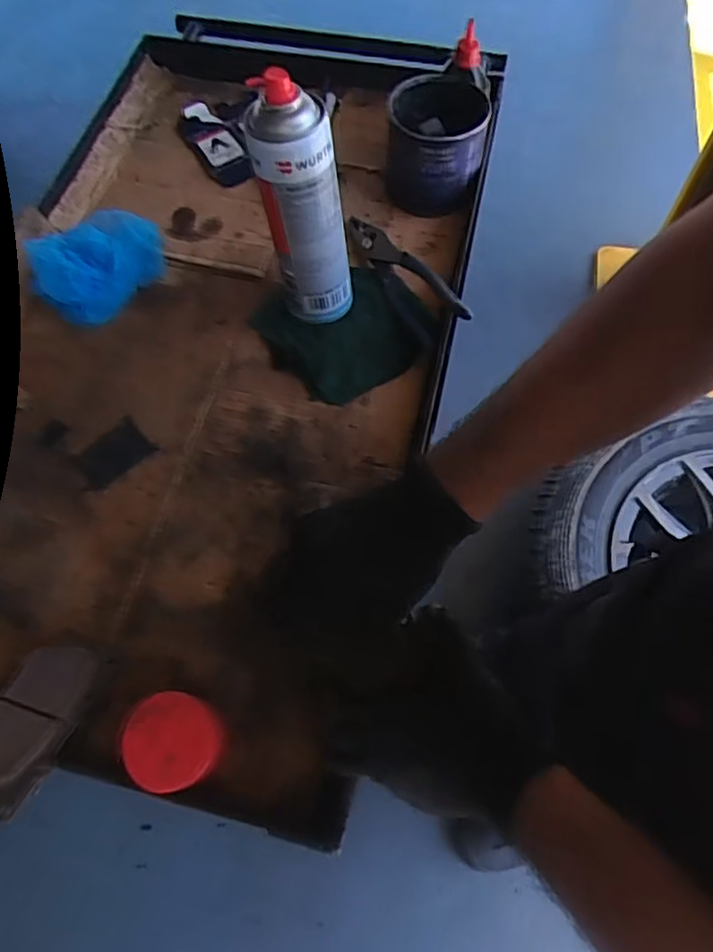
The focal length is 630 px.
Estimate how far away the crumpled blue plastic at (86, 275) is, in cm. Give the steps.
Edges: (27, 266), (165, 266)
Actual size ≈ 14.0 cm
Size in pixels = 165 - 27 = 138 px
Depth = focal length · actual size / size in pixels = 630 · 14.0 / 138 = 63.9 cm
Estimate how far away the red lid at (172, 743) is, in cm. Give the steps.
Edges: (119, 740), (225, 740)
Actual size ≈ 7.3 cm
Size in pixels = 225 - 119 = 106 px
Depth = focal length · actual size / size in pixels = 630 · 7.3 / 106 = 43.4 cm
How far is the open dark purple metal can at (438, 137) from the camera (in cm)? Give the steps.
Edges: (437, 73), (437, 216)
Actual size ≈ 15.2 cm
Size in pixels = 216 - 73 = 143 px
Depth = focal length · actual size / size in pixels = 630 · 15.2 / 143 = 67.0 cm
